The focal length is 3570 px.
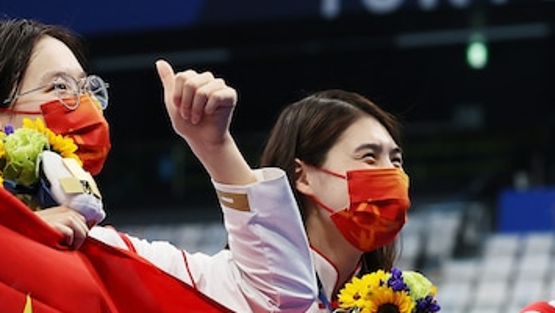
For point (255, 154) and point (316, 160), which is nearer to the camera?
point (316, 160)

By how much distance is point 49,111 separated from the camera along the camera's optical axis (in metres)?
6.49

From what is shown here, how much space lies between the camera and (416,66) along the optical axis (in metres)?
34.4

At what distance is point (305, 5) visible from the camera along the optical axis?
1133 inches

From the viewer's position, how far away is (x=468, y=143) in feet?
87.9

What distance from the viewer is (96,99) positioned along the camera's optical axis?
21.7ft

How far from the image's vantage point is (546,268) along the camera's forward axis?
2282 centimetres

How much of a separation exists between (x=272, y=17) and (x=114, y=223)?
2376 millimetres

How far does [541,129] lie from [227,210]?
1896 cm

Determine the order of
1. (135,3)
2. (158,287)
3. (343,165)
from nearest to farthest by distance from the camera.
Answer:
1. (158,287)
2. (343,165)
3. (135,3)

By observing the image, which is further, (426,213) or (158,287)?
(426,213)

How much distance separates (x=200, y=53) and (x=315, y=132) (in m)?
27.5

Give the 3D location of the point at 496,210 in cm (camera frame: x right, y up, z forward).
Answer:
(155, -38, 2539)

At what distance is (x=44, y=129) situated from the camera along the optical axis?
6095 mm

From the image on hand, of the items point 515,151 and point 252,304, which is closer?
point 252,304

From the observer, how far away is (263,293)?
6580 millimetres

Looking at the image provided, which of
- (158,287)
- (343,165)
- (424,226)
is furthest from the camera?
(424,226)

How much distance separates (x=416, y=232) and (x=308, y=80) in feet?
31.3

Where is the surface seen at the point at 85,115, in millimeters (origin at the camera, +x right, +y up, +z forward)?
(-350, 75, 6488)

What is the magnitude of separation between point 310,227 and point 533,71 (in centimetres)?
2635

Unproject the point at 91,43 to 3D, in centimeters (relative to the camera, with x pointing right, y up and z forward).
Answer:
(-170, 104, 3265)

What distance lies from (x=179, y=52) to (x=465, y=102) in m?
2.82

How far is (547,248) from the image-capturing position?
2351cm
